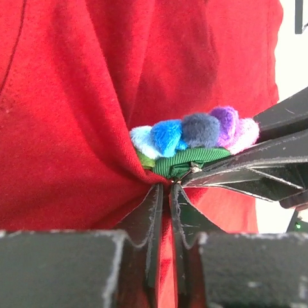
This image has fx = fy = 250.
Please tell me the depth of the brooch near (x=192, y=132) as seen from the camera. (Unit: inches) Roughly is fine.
4
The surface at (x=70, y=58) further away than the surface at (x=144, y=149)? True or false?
false
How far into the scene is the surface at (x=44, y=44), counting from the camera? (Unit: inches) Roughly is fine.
4
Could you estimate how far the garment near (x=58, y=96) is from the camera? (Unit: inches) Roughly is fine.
4
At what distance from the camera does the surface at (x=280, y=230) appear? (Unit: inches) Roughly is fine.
20
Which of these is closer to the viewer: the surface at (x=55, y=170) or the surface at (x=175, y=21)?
surface at (x=55, y=170)
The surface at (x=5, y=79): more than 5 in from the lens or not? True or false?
false
